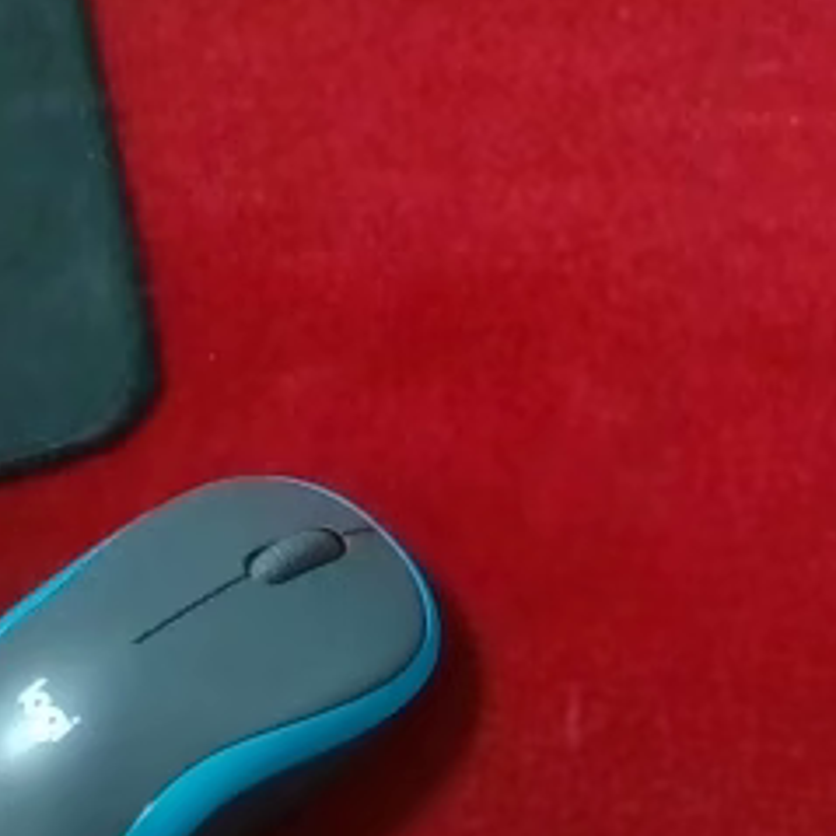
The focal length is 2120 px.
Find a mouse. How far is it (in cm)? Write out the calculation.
Location: (180, 704)
Opposite edges: (45, 586), (224, 810)
Apparent span = √((224 - 45)² + (810 - 586)²) = 287 px
Real span ≈ 5.0 cm
Distance from the camera = focal length · real span / apparent span = 2120 · 5.0 / 287 = 36.9 cm
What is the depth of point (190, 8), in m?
0.491
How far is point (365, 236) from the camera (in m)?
0.448
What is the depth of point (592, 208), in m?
0.452
